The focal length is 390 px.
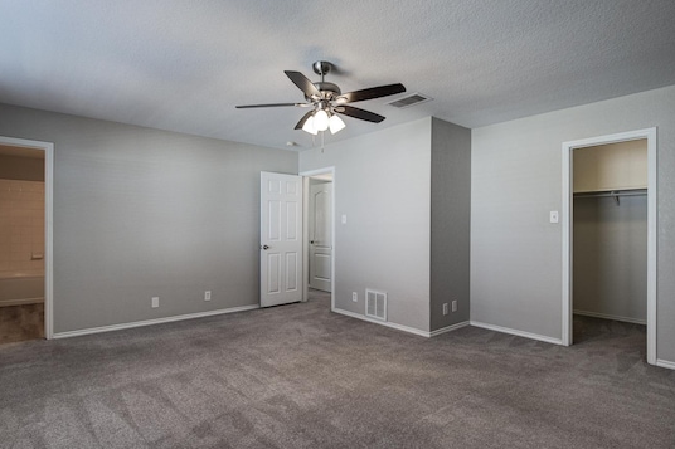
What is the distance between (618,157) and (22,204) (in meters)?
9.44

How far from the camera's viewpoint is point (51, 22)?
2.41 m

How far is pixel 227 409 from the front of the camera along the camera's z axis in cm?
264

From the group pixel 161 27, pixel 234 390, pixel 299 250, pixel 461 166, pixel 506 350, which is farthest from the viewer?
pixel 299 250

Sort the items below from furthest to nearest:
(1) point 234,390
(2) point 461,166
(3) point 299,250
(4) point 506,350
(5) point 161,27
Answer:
(3) point 299,250 > (2) point 461,166 > (4) point 506,350 > (1) point 234,390 > (5) point 161,27

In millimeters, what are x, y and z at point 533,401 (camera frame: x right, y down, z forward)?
(1396, 1274, 2892)

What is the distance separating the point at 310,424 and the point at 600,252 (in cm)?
503

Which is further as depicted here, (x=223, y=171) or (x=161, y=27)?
(x=223, y=171)

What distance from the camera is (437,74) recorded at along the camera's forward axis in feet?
11.0

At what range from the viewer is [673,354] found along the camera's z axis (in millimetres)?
3627

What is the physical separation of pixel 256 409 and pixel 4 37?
10.1ft

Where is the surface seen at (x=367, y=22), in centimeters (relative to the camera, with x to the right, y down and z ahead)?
(18, -127, 249)

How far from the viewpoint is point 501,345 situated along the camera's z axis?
427 cm

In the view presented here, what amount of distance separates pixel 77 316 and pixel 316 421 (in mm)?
3411

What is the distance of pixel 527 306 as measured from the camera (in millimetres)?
4617

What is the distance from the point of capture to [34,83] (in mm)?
3421

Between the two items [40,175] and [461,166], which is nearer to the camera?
[461,166]

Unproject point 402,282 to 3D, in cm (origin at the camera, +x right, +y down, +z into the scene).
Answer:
(78, 71, 485)

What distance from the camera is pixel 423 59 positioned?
305 centimetres

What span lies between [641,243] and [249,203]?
5.31 m

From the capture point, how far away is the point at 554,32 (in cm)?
265

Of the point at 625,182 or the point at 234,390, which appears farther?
the point at 625,182

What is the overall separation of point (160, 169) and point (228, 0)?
3313mm
